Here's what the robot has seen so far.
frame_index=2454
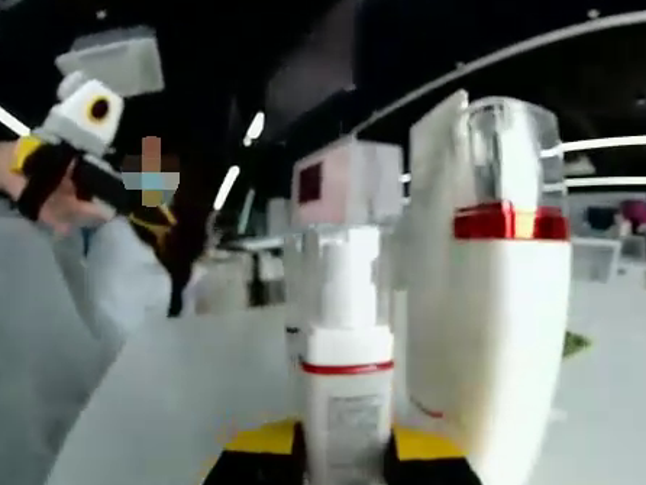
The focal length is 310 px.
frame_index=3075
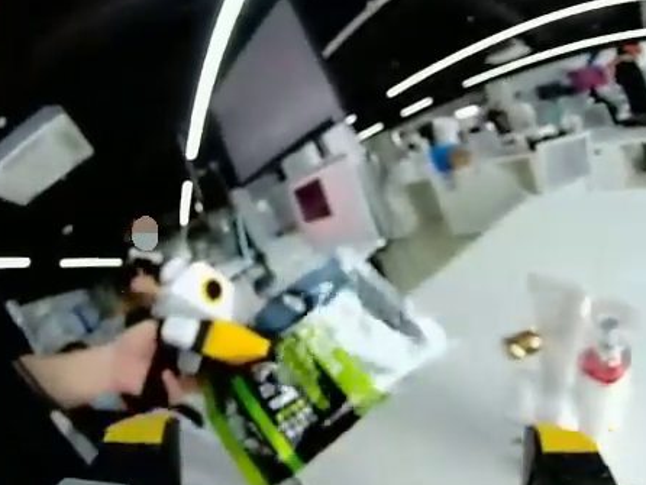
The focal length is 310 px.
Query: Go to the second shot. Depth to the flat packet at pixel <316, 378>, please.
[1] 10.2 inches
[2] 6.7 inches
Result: 2
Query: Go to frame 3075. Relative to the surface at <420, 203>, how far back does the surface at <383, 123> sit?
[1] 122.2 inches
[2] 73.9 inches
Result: 2
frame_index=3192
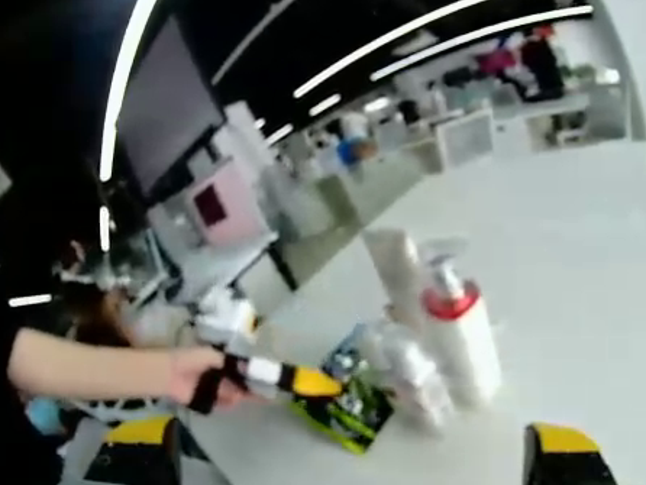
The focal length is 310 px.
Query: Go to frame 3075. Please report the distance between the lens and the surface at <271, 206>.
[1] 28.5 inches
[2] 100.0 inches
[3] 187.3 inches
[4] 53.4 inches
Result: 3
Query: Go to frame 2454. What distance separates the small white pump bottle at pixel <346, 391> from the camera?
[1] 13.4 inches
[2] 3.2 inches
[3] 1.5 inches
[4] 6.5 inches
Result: 2
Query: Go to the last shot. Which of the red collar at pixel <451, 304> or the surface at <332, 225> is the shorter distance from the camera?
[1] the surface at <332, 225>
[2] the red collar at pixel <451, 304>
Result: 2
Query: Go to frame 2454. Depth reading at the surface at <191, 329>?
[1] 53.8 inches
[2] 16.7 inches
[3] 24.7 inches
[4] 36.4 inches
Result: 2
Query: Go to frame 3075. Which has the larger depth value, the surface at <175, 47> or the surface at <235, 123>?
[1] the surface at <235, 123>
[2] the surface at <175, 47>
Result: 2
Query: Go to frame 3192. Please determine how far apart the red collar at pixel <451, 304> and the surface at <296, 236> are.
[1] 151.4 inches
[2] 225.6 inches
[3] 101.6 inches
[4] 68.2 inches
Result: 1
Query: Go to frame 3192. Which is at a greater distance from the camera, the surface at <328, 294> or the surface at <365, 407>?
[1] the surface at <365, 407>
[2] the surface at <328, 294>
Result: 2
